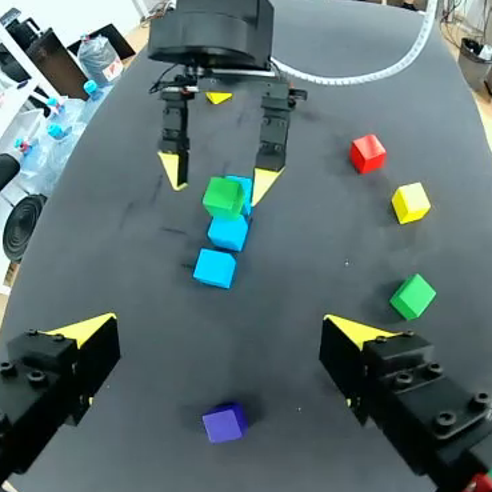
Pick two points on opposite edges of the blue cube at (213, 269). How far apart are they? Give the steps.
True size ≈ 3.2 cm
Edges: (210, 284), (219, 252)
Size in the image = √((219 - 210)² + (284 - 252)²) = 33 px
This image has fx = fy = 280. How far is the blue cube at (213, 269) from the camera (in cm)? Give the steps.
Distance = focal length × true size / size in the image = 280 × 3.2 / 33 = 27.2 cm
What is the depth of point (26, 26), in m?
1.194
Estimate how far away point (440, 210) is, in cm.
25.1
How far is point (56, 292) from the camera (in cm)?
33.6
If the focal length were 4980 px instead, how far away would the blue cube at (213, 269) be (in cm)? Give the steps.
Distance = focal length × true size / size in the image = 4980 × 3.2 / 33 = 482.9 cm
